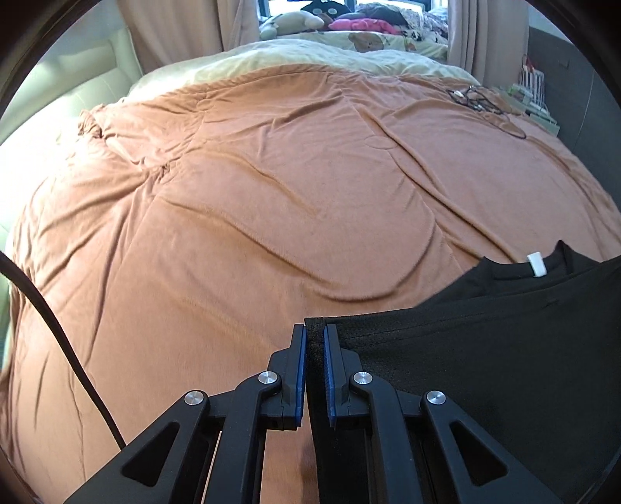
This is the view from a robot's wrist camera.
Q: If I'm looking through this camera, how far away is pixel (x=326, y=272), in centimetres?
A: It's about 19.9 cm away.
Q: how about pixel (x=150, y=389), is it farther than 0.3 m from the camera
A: no
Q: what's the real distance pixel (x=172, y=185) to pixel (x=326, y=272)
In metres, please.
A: About 0.297 m.
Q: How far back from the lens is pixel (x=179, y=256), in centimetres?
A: Its depth is about 22.7 cm.
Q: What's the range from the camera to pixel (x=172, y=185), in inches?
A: Around 12.6 in.
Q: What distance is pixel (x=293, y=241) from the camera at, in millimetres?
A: Looks like 221 mm.
